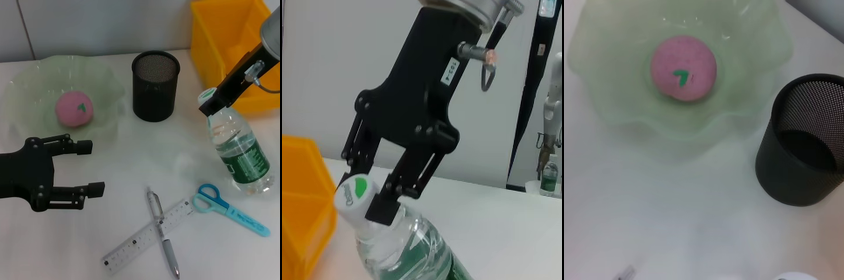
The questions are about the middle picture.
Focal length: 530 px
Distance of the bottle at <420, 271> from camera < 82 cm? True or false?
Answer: True.
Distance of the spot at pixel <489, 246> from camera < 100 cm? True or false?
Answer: True.
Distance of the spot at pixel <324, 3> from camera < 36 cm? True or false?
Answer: False.
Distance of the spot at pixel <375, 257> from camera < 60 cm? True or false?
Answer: True.
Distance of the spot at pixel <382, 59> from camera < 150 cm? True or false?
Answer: True.
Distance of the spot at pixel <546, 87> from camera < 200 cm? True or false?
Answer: False.
